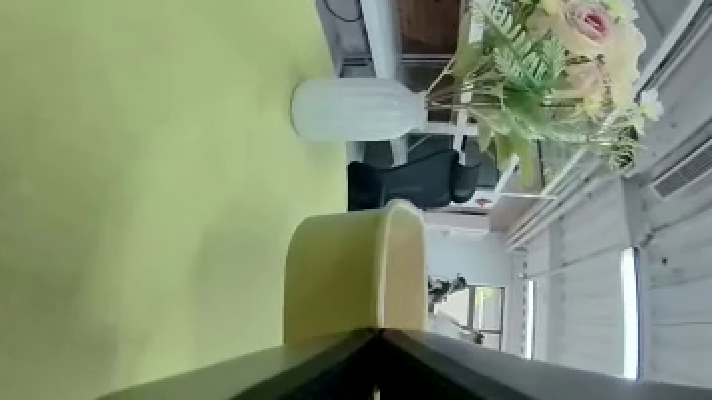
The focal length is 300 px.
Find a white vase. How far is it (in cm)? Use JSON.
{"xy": [326, 109], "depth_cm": 28.2}
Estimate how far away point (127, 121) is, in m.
0.12
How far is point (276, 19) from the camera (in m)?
0.25
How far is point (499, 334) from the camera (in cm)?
472.8
